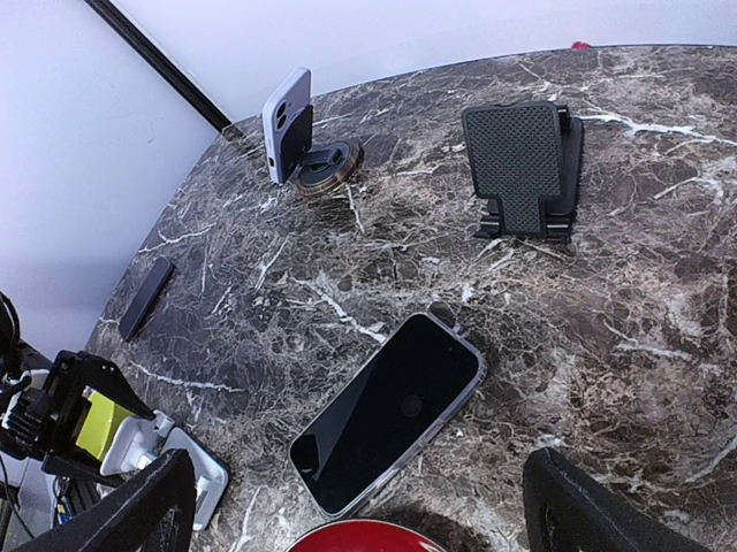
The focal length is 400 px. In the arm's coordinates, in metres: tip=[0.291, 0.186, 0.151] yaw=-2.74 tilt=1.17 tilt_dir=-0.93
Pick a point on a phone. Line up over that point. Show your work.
Phone: at (416, 382)
Going straight down, the gripper lands at: (488, 501)
Gap right in the picture ≈ -0.036 m
Gap up in the picture ≈ 0.082 m
Picture right, in the arm's axes = (cos(yaw), sin(yaw)) = (cos(-2.74), sin(-2.74)) = (-0.920, -0.391)
Picture up, in the arm's axes = (-sin(yaw), cos(yaw)) = (0.391, -0.920)
Move = gap right × picture right + gap up × picture up = -0.036 × (-0.920, -0.391) + 0.082 × (0.391, -0.920) = (0.065, -0.061) m
Target = tip + move = (0.291, 0.186) + (0.065, -0.061) = (0.356, 0.125) m
Distance to move = √(0.065² + (-0.061)²) = 0.089 m
Lined up before the move (within 0.02 m)? 0.089 ≥ 0.02, so no
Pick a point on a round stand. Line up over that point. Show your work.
Round stand: at (324, 177)
Going straight down, the gripper lands at: (488, 501)
Gap right in the picture ≈ -0.121 m
Gap up in the picture ≈ 0.346 m
Picture right, in the arm's axes = (cos(yaw), sin(yaw)) = (cos(-2.74), sin(-2.74)) = (-0.920, -0.391)
Picture up, in the arm's axes = (-sin(yaw), cos(yaw)) = (0.391, -0.920)
Move = gap right × picture right + gap up × picture up = -0.121 × (-0.920, -0.391) + 0.346 × (0.391, -0.920) = (0.247, -0.271) m
Target = tip + move = (0.291, 0.186) + (0.247, -0.271) = (0.538, -0.085) m
Distance to move = √(0.247² + (-0.271)²) = 0.367 m
Lined up before the move (within 0.02 m)? 0.367 ≥ 0.02, so no
